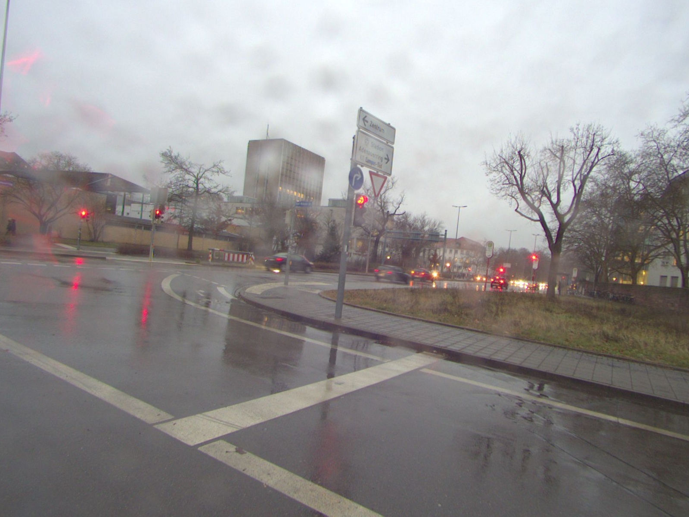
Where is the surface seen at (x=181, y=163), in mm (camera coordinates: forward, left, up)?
(51749, 19411, 10873)

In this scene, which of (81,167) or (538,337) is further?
(81,167)

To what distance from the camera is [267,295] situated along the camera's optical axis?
48.3 feet

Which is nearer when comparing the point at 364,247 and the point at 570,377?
the point at 570,377

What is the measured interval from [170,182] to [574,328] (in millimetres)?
52031

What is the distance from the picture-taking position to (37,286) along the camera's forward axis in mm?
11212

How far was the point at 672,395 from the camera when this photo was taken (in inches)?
265

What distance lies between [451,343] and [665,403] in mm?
3808

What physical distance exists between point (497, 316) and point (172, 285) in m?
10.8

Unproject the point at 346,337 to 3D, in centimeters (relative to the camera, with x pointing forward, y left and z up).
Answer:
(905, -5, -162)

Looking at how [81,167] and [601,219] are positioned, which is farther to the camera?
[601,219]

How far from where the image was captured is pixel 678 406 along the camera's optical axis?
645 cm

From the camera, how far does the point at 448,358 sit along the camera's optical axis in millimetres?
8368

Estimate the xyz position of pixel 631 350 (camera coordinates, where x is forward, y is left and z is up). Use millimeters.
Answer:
(10099, -6996, -2169)

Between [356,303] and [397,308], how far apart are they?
1371 millimetres

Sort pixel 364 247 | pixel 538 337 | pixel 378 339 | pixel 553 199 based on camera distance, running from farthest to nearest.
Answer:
pixel 364 247
pixel 553 199
pixel 538 337
pixel 378 339

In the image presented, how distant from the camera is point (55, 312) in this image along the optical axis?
7.86 m

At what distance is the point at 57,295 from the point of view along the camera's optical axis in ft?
31.9

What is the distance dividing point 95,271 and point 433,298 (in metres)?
12.7

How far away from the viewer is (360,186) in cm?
1125

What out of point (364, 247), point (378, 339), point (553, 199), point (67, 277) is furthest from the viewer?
point (364, 247)

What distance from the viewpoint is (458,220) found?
72259mm

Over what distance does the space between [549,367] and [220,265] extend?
24895mm
